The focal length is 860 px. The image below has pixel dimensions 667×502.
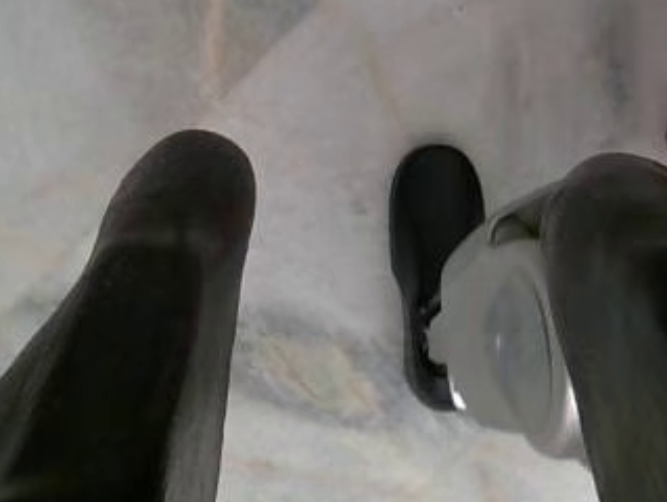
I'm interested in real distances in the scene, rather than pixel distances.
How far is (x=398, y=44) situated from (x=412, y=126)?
0.063m

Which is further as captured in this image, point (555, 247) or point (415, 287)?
point (415, 287)

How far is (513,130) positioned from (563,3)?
0.104 meters

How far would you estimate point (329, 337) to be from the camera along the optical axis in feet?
2.185

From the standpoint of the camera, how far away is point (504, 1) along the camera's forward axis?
2.066ft

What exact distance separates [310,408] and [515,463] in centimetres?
16.4

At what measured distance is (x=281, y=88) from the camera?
641 millimetres

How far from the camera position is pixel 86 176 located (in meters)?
0.653

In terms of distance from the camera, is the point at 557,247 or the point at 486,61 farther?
the point at 486,61

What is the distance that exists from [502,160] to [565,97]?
6.7 centimetres

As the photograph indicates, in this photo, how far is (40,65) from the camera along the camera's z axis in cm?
64.2

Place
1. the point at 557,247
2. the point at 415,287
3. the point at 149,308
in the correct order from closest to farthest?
the point at 149,308
the point at 557,247
the point at 415,287

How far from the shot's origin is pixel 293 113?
2.110 ft

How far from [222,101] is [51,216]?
15.9 centimetres

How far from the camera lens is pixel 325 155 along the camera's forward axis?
64.7 cm

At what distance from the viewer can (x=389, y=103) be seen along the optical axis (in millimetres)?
641

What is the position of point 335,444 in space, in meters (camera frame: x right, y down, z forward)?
(0.002, 0.148, 0.678)

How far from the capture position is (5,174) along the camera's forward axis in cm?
65.4

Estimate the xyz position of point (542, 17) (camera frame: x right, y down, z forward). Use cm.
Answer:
(15.8, -17.6, 63.1)

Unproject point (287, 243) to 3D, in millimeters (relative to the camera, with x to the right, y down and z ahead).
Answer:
(-35, -6, 656)

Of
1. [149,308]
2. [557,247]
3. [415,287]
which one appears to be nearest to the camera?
[149,308]

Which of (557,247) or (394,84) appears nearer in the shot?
(557,247)

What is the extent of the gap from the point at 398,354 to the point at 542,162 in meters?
0.184
